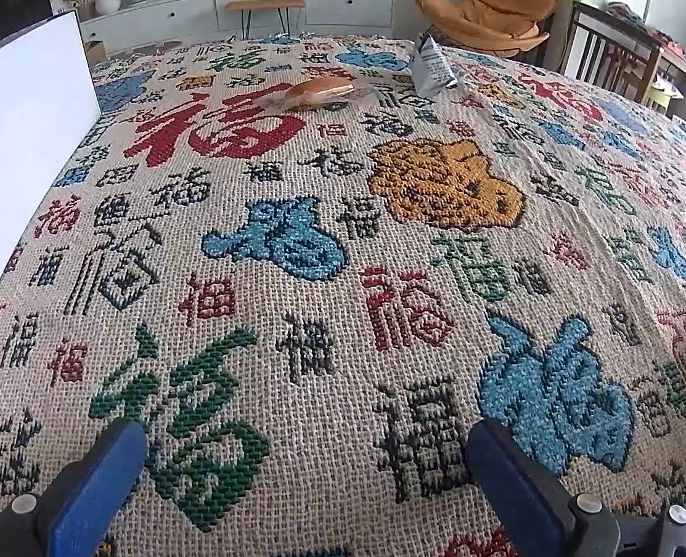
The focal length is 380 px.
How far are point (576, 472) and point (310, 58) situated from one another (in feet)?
1.315

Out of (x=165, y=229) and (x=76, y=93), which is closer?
(x=165, y=229)

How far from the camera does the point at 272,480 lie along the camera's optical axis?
0.326 feet

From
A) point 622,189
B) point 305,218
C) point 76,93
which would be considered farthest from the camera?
point 622,189

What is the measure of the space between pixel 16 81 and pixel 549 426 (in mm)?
311

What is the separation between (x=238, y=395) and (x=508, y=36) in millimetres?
2003

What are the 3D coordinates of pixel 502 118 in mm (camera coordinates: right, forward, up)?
(135, 281, 136)

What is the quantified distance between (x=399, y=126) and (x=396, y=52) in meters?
0.216

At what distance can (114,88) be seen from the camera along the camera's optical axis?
30.4 cm

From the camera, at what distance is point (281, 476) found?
0.328 feet

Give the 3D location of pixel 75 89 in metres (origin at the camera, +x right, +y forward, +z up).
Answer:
(-0.193, 0.206, 0.148)

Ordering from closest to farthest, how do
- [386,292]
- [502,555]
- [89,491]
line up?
[89,491] → [502,555] → [386,292]

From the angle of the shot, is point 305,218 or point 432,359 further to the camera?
point 305,218

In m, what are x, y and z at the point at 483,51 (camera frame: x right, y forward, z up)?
(0.729, 1.579, 1.150)

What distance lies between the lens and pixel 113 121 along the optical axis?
0.249 m

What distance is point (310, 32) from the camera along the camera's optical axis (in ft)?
7.339

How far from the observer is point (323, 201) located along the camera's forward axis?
18.6cm

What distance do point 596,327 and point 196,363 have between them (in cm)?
17.2

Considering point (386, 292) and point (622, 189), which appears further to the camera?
point (622, 189)

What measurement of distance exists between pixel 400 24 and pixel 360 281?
2.833 metres

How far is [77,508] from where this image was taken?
0.055 m

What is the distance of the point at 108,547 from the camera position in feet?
0.250

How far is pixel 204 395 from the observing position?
0.115 meters
